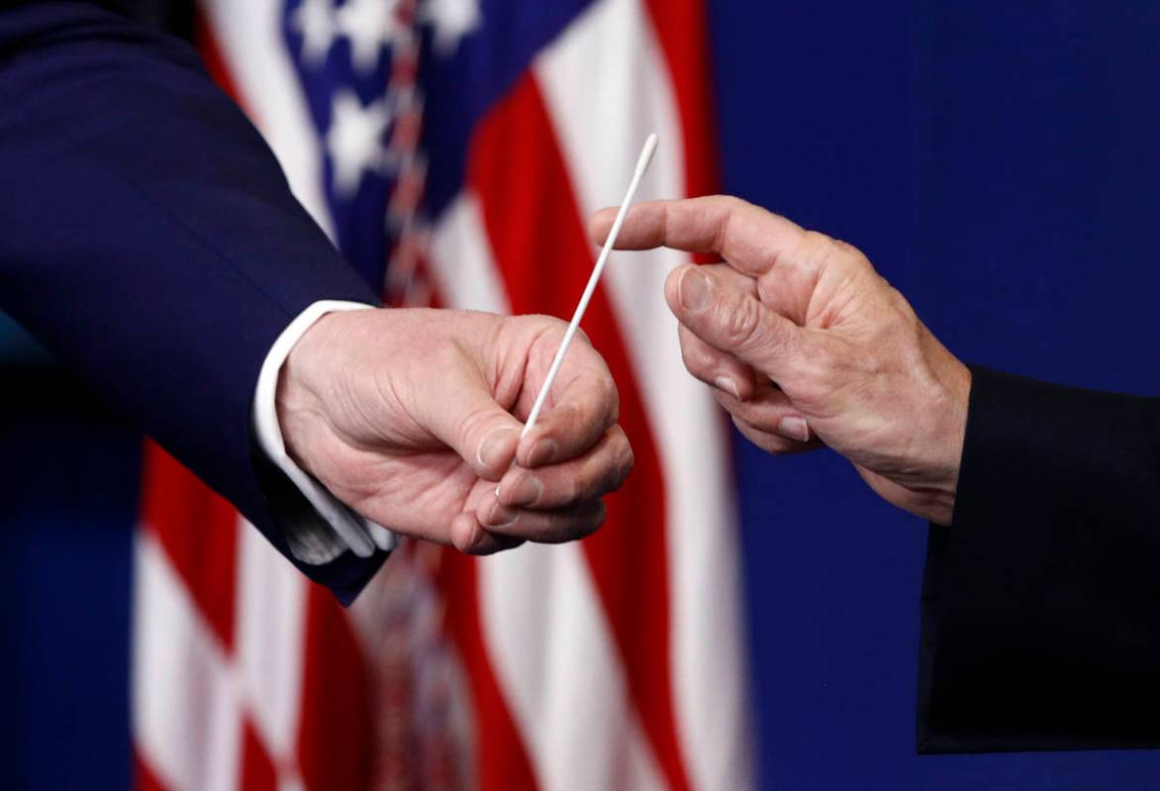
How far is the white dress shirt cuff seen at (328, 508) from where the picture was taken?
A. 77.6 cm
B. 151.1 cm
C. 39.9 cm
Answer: A. 77.6 cm
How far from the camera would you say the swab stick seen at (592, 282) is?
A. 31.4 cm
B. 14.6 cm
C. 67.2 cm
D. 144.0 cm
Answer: C. 67.2 cm
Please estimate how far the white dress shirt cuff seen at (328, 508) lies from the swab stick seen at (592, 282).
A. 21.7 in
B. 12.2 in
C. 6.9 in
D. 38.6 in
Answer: C. 6.9 in
